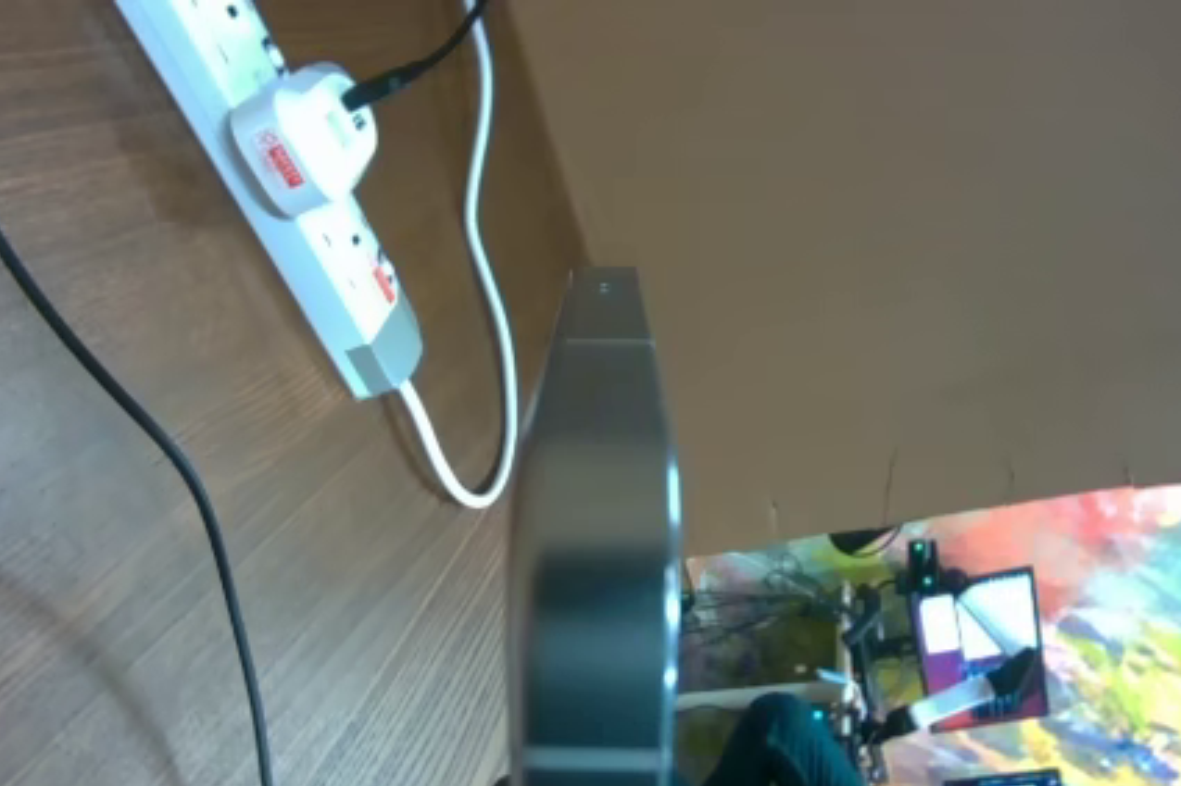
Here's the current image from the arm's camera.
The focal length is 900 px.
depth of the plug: 362 millimetres
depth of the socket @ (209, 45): 359 millimetres
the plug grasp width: 54 millimetres
